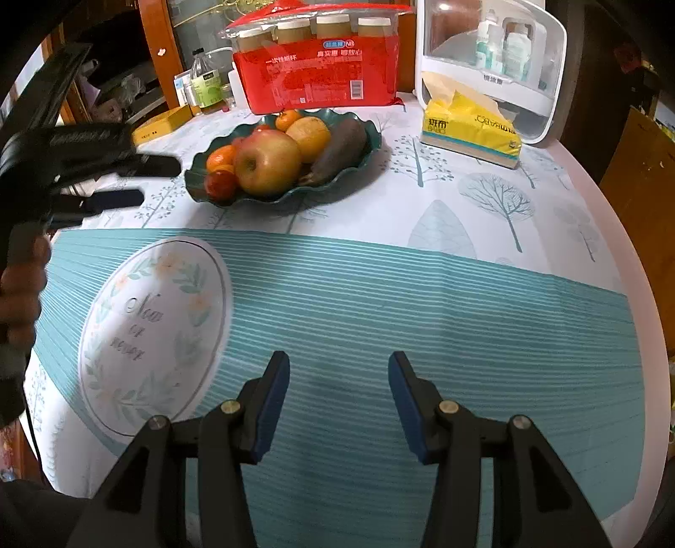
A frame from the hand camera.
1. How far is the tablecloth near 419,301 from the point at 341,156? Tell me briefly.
It's about 15.3 centimetres.
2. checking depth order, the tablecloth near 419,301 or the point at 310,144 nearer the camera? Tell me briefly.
The tablecloth near 419,301 is closer.
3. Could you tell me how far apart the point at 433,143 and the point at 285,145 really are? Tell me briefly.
Best guess: 20.9 centimetres.
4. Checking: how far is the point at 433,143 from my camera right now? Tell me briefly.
It's about 28.9 centimetres away.
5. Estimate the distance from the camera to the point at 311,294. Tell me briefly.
It's roughly 18.3 centimetres from the lens.
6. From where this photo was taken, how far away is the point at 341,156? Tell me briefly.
Maybe 22.1 centimetres.
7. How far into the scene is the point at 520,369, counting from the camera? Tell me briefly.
13.9 centimetres from the camera.
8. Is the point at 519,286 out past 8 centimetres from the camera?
yes
